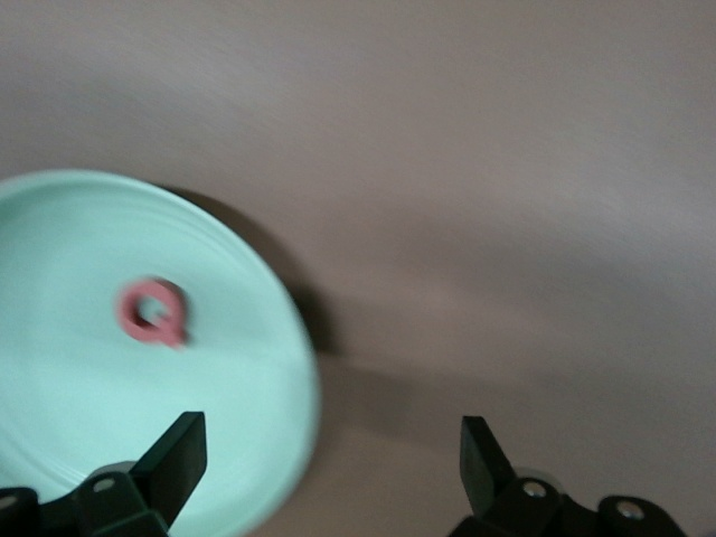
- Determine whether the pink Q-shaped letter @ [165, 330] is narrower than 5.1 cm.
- Yes
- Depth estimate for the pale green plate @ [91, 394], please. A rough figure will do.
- 23 cm
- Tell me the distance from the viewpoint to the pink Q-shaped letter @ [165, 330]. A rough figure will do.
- 21 cm
